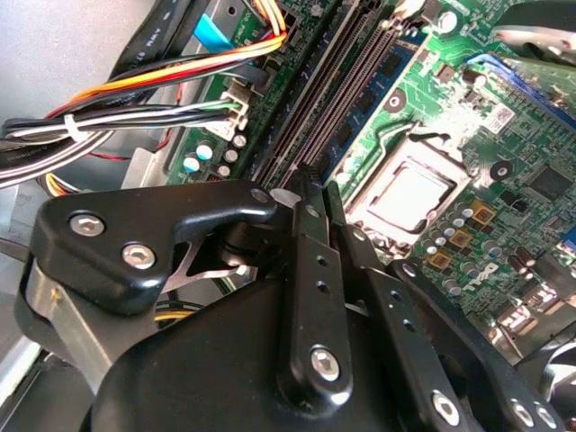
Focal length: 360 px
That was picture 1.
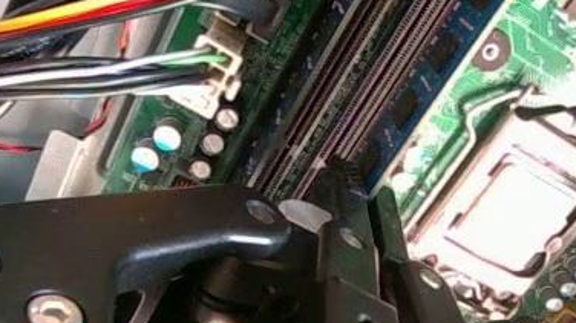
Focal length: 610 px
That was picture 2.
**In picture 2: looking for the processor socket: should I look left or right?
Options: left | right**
right

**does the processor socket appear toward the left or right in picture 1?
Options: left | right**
right

